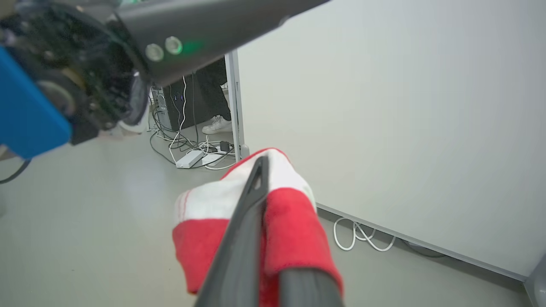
Are the camera and the spot at (161, 144) separated by more than 4000 millimetres? (yes/no)
Answer:
no
How far from the camera would you say the spot at (288, 120) is? Answer in mm.
Answer:
The camera is 745 millimetres from the spot at (288, 120).
camera to the spot at (142, 146) distance pls
Answer in mm.
Answer:
About 1555 millimetres.
In three-dimensional space, how far apart are the spot at (436, 276) and the spot at (161, 144)? Answer in mm.
Answer:
About 1694 millimetres.
